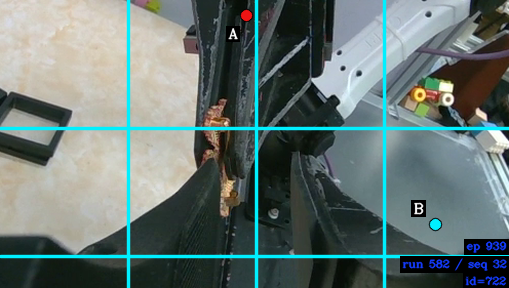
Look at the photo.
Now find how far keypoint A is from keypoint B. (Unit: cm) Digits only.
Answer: 62.6
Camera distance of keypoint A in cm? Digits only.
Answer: 17.5
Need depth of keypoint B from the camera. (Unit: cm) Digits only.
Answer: 70.2
